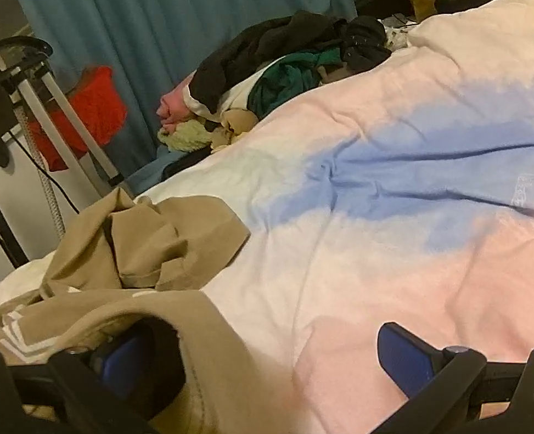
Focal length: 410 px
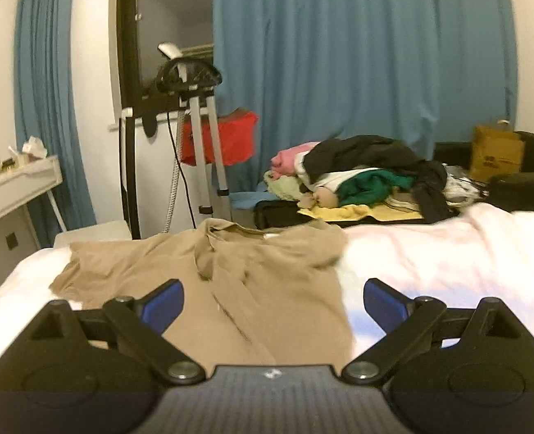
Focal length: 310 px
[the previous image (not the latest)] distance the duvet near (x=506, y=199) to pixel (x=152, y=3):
56 inches.
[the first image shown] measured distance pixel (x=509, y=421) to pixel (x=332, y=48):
47 inches.
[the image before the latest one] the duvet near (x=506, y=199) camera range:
10 inches.
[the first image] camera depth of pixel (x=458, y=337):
8 inches.
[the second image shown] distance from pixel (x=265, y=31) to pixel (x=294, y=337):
55 inches.
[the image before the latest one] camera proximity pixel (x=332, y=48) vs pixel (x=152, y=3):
Pixel (x=332, y=48).
